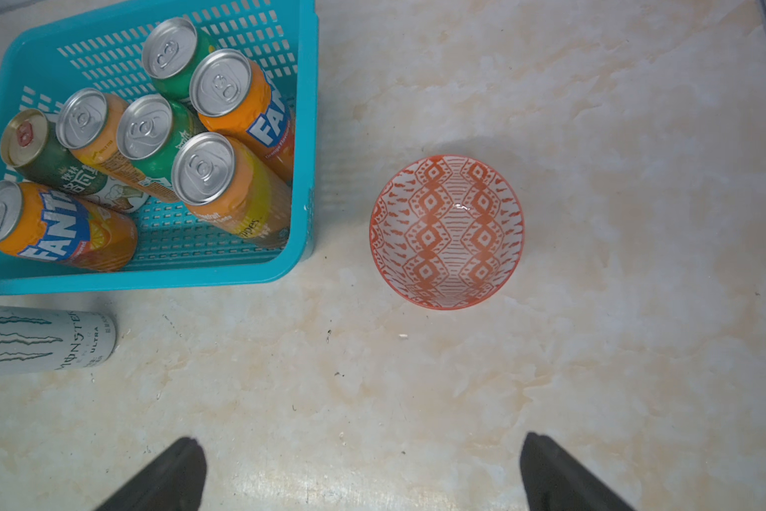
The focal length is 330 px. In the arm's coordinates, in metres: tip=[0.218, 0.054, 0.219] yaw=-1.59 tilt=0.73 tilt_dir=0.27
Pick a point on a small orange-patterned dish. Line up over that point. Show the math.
Small orange-patterned dish: at (448, 216)
Spot straight below the gripper: (424, 368)
Error right in the image: about 0.027 m
Error up in the image: about 0.123 m
Image right, in the arm's axes = (cos(yaw), sin(yaw)) = (cos(-1.59), sin(-1.59)) = (-0.019, -1.000)
Image up, in the arm's axes = (-sin(yaw), cos(yaw)) = (1.000, -0.019)
Move = error right * image right + error up * image up = 0.027 * (-0.019, -1.000) + 0.123 * (1.000, -0.019) = (0.122, -0.029) m
New position = tip + move = (0.218, 0.054) + (0.122, -0.029) = (0.340, 0.025) m
Length of the move = sqrt(0.122^2 + (-0.029)^2) = 0.125 m
Lined up before moving (within 0.02 m)? 0.125 >= 0.02, so no
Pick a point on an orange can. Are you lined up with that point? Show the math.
Orange can: at (37, 223)
Spot straight below the gripper: (424, 368)
Error right in the image: about -0.317 m
Error up in the image: about 0.110 m
Image right, in the arm's axes = (cos(yaw), sin(yaw)) = (cos(-1.59), sin(-1.59)) = (-0.019, -1.000)
Image up, in the arm's axes = (-sin(yaw), cos(yaw)) = (1.000, -0.019)
Move = error right * image right + error up * image up = -0.317 * (-0.019, -1.000) + 0.110 * (1.000, -0.019) = (0.116, 0.315) m
New position = tip + move = (0.218, 0.054) + (0.116, 0.315) = (0.334, 0.369) m
Length of the move = sqrt(0.116^2 + 0.315^2) = 0.336 m
Lined up (within 0.02 m)? 0.336 >= 0.02, so no
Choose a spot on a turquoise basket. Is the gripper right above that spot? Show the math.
Turquoise basket: at (252, 4)
Spot straight below the gripper: (424, 368)
Error right in the image: about -0.143 m
Error up in the image: about 0.304 m
Image right, in the arm's axes = (cos(yaw), sin(yaw)) = (cos(-1.59), sin(-1.59)) = (-0.019, -1.000)
Image up, in the arm's axes = (-sin(yaw), cos(yaw)) = (1.000, -0.019)
Move = error right * image right + error up * image up = -0.143 * (-0.019, -1.000) + 0.304 * (1.000, -0.019) = (0.307, 0.137) m
New position = tip + move = (0.218, 0.054) + (0.307, 0.137) = (0.525, 0.191) m
Length of the move = sqrt(0.307^2 + 0.137^2) = 0.336 m
Lined up (within 0.02 m)? 0.336 >= 0.02, so no
